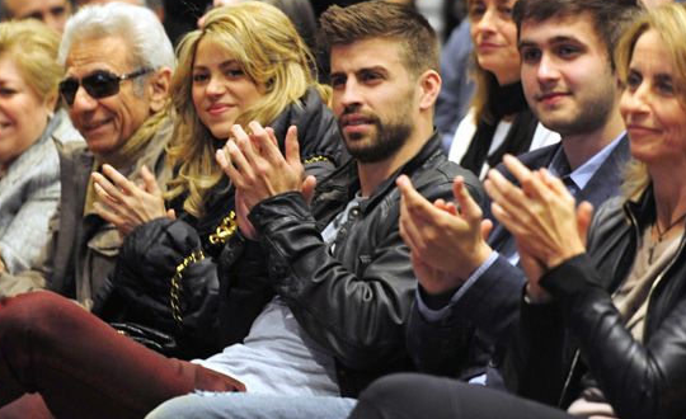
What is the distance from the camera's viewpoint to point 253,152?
890 cm

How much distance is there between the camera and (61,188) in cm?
1166

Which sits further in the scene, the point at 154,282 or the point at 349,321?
the point at 154,282

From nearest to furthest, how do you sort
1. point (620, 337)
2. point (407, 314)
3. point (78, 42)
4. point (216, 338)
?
point (620, 337)
point (407, 314)
point (216, 338)
point (78, 42)

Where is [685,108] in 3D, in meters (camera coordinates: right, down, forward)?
(0.77, -0.23, 7.32)

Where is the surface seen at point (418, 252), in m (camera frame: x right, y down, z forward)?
(0.18, 0.10, 7.79)

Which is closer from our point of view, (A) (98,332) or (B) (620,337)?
(B) (620,337)

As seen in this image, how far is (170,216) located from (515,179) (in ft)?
5.48

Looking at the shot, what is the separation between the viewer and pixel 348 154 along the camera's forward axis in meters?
10.2

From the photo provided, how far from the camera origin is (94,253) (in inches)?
443

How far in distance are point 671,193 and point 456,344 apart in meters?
0.87

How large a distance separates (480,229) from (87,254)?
3.86m

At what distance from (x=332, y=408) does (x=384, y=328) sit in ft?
0.83

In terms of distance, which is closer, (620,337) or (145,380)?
(620,337)

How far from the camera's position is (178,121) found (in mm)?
11051

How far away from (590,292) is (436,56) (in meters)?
2.73

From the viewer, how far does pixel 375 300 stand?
842 cm

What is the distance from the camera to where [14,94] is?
13.2m

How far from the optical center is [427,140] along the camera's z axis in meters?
9.32

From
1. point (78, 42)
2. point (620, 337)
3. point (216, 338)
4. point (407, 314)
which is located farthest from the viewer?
point (78, 42)

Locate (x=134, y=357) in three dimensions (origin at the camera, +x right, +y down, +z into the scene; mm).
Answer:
(-569, 403, 8910)

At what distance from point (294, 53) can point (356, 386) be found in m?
2.11

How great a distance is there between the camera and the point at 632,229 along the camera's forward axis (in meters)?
7.77
